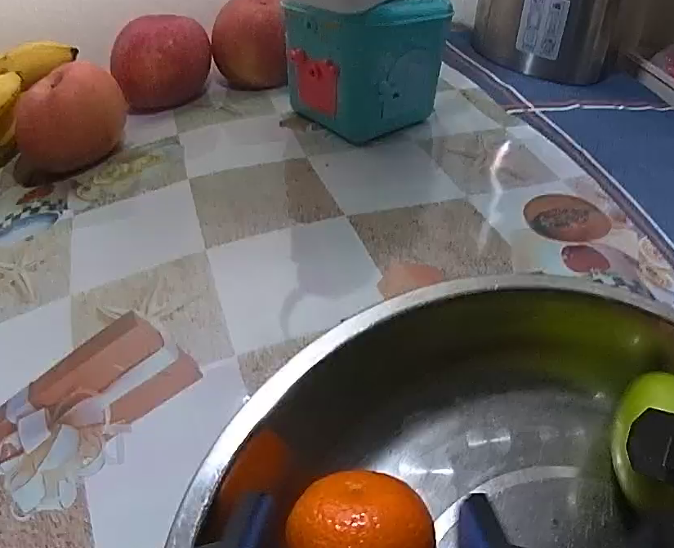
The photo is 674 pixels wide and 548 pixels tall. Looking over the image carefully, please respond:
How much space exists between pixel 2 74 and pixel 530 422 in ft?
1.251

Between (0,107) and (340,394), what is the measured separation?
0.288 meters

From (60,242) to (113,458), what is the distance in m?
0.132

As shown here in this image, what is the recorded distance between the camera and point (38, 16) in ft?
1.055

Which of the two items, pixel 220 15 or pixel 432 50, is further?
pixel 220 15

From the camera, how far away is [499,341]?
172 mm

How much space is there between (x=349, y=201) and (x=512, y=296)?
0.109 metres

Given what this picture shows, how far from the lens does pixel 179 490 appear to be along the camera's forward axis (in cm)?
14.9

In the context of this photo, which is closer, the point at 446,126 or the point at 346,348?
the point at 346,348

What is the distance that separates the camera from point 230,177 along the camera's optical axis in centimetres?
26.7

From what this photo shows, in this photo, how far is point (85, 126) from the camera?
0.264m

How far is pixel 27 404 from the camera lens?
6.74 inches

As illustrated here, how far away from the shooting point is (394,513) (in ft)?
0.376

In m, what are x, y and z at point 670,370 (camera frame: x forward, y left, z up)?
(0.161, -0.129, -0.032)

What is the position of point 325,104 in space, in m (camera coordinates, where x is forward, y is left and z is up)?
(0.289, 0.007, 0.102)

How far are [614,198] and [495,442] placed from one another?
0.626 ft

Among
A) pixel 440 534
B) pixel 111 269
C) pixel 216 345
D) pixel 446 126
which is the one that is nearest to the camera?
pixel 440 534

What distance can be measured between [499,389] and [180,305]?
0.132 m

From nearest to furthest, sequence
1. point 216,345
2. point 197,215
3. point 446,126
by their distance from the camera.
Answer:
point 216,345 < point 197,215 < point 446,126

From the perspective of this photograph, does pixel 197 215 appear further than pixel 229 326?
Yes

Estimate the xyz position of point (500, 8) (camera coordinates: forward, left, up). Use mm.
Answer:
(381, -136, 240)

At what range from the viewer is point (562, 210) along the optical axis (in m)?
0.254

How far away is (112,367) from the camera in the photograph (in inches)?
7.21
